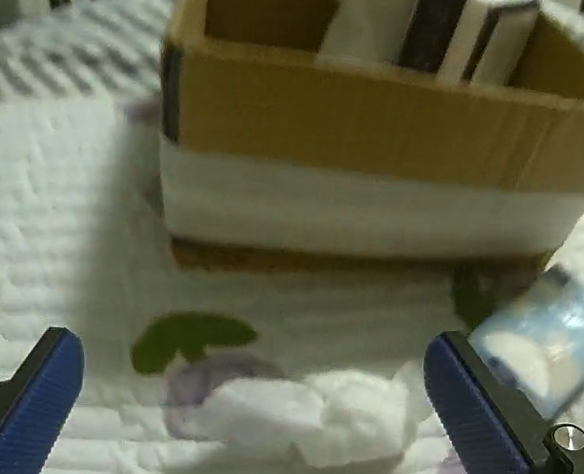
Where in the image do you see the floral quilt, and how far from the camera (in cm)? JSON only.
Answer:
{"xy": [16, 227], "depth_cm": 22.0}

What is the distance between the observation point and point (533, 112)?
164 millimetres

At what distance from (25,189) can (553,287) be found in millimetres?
275

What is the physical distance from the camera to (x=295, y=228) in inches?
7.88

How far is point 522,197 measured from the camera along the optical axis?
19.8 cm

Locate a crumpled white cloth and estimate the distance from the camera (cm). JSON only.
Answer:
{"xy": [309, 415], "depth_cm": 15.3}

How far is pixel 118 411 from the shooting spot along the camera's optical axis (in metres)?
0.17

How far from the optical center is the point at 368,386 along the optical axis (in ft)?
0.53

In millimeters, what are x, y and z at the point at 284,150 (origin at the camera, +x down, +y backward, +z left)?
(-30, -170, 3)

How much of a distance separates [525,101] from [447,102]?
1.30 inches

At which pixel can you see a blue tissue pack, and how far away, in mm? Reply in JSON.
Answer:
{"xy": [551, 346], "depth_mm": 186}

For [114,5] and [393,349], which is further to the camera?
[114,5]

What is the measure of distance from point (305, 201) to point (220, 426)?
9.0 centimetres

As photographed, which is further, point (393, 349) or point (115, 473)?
point (393, 349)

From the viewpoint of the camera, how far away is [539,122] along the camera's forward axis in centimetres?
16.7

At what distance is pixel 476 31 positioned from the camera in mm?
223

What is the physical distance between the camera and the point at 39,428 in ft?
0.27

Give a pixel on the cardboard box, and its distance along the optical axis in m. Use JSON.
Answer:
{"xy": [379, 140], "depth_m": 0.168}

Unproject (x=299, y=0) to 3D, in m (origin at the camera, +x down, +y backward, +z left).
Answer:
(-0.156, -0.297, -0.008)

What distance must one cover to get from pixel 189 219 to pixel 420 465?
0.445ft
